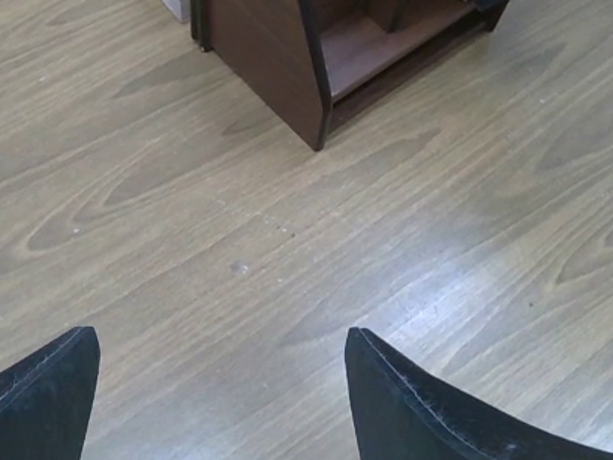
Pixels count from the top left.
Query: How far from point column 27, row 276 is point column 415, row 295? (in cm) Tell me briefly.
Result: Roughly 24.3 cm.
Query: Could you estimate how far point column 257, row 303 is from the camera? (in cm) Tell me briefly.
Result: Around 35.7 cm.
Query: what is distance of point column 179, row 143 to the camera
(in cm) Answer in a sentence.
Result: The camera is 40.8 cm from point column 179, row 143.
